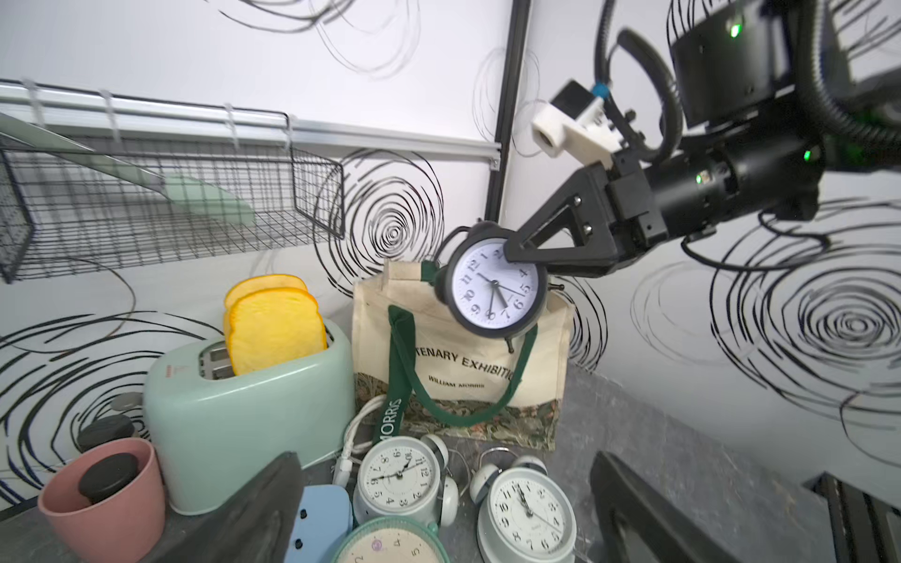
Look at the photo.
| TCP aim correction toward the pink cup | 322 mm left; 244 mm down. |
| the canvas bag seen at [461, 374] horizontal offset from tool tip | 19 mm right. |
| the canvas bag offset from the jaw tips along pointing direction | 267 mm. |
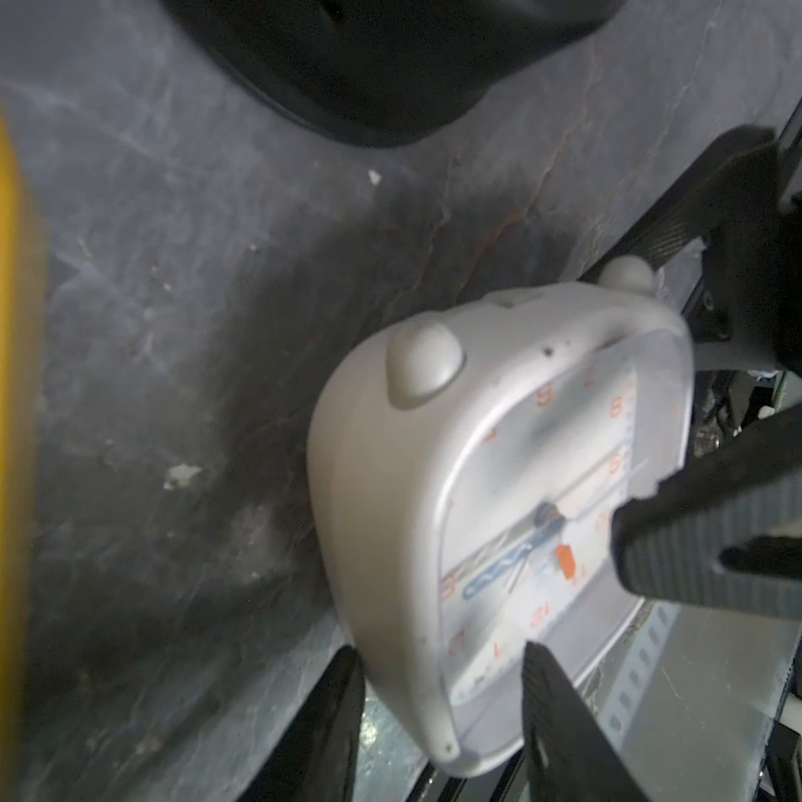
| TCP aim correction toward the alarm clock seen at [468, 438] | 3 mm right; 55 mm up. |
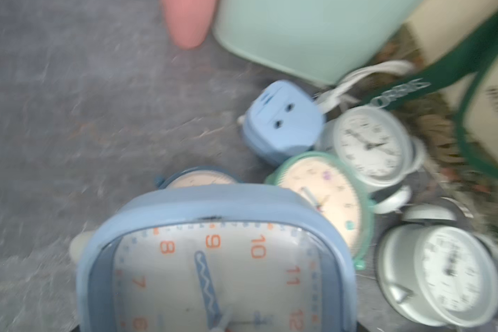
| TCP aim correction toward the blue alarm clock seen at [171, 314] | 17 mm left; 15 mm up. |
